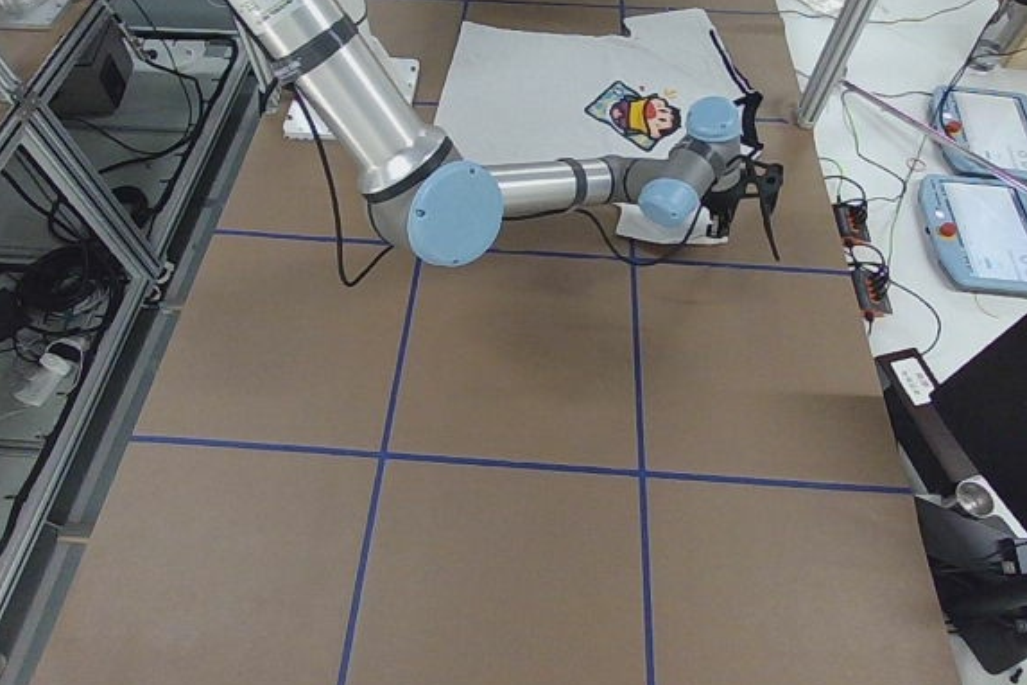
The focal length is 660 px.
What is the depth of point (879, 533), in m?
0.955
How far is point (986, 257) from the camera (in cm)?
133.9
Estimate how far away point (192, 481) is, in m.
1.002
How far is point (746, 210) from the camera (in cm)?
131.1
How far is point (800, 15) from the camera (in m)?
1.852
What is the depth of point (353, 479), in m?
1.001
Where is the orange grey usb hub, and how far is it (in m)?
(852, 221), 1.380 m
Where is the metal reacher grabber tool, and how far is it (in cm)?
(923, 126), 156.0 cm
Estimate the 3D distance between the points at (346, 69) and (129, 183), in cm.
203.8
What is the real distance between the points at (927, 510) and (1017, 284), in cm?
55.0
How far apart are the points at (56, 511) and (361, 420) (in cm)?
129.5
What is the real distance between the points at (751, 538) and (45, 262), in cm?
214.9
